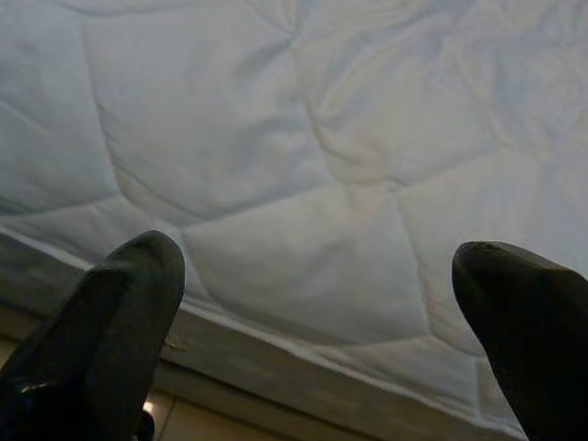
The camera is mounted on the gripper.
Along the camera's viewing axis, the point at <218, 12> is 22.9 cm out.
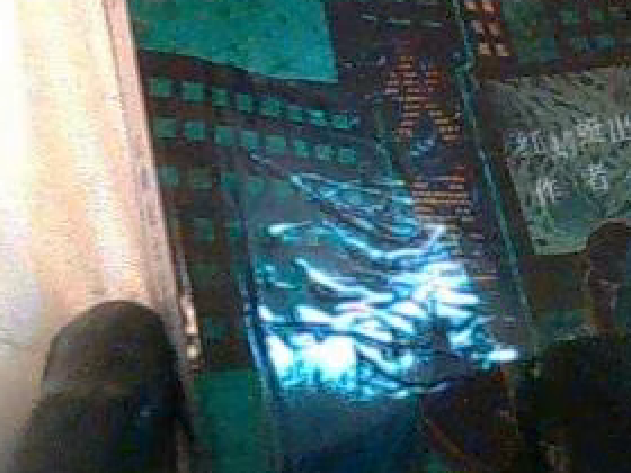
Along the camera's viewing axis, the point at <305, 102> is 10.7 cm out.
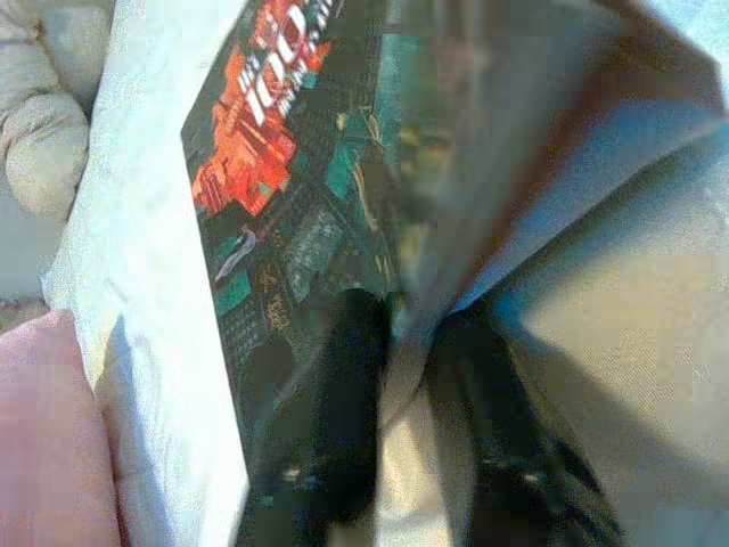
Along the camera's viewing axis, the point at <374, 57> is 11.9 cm out.
